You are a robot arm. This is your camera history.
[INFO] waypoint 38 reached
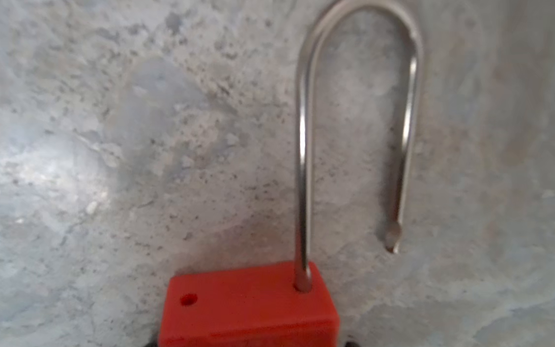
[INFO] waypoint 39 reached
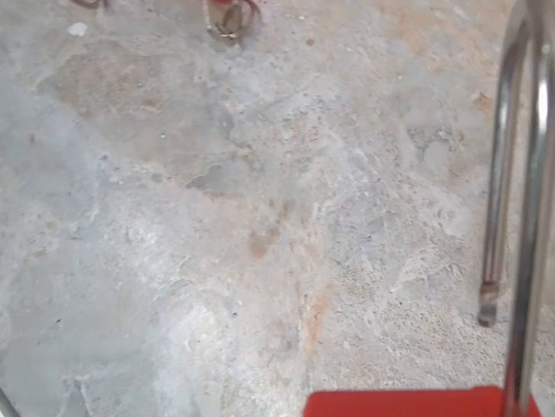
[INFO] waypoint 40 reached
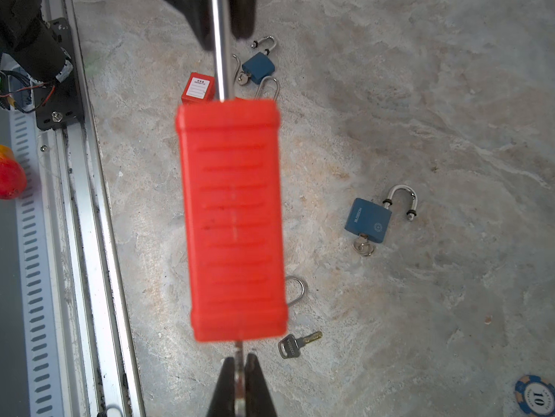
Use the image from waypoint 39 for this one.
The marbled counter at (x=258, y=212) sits 25.3 centimetres from the camera.
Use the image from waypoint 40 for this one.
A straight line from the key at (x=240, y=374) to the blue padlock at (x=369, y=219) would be 28.0 centimetres long.
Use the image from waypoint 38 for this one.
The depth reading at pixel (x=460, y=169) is 8.9 centimetres.
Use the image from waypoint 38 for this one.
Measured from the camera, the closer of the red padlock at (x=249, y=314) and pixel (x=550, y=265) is the red padlock at (x=249, y=314).
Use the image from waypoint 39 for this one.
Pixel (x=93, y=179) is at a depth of 28.0 centimetres.
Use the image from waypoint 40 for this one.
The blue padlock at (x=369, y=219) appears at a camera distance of 32.9 centimetres.
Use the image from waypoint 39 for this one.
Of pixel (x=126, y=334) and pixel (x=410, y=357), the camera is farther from pixel (x=126, y=334).
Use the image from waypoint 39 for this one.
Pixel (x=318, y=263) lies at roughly 24.1 centimetres from the camera.
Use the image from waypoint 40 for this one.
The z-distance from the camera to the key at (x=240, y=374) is 7.8 centimetres.
